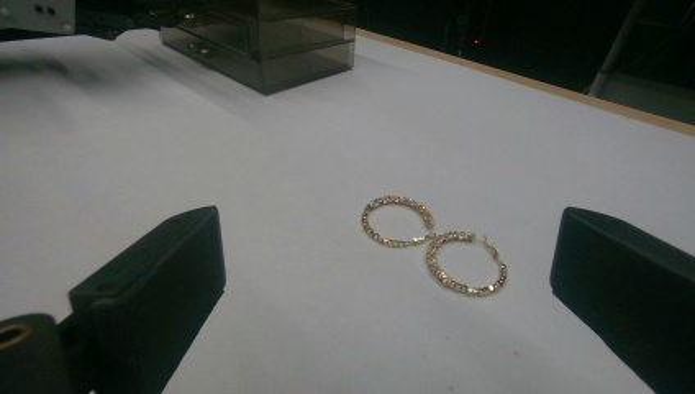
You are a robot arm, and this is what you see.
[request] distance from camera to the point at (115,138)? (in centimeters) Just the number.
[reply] 28
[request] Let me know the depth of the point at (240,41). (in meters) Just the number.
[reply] 0.35
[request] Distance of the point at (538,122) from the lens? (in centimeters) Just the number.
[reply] 34
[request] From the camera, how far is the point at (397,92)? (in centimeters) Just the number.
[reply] 39
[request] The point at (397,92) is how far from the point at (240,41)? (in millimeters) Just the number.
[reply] 170
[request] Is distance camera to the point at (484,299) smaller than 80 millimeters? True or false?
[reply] False.
